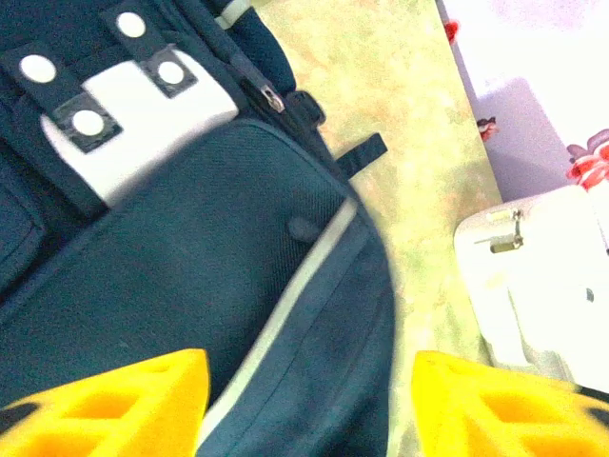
Question: How far does pixel column 544, row 306 lie from the point of view of this shot, in inches? No need to be exact. Leave out the unit.
Answer: 15

Question: Pixel column 452, row 217 and pixel column 480, row 38: which of them is farther from the lens?
Answer: pixel column 480, row 38

Question: What's the distance to pixel column 108, row 401 from the camera position, in inches? No need to be exact. Leave out the unit.
Answer: 3

Question: Between pixel column 554, row 89 and pixel column 341, row 151, which is further from where the shot was taken?
Answer: pixel column 554, row 89

Question: please estimate depth for pixel column 471, row 80
Give it in inches. No need to be exact. Leave out the unit.
Answer: 24

Question: Give me the direct distance from pixel column 108, row 401 to pixel column 471, row 80. Give it in inches. No need to be exact. Leave out the unit.
Answer: 27

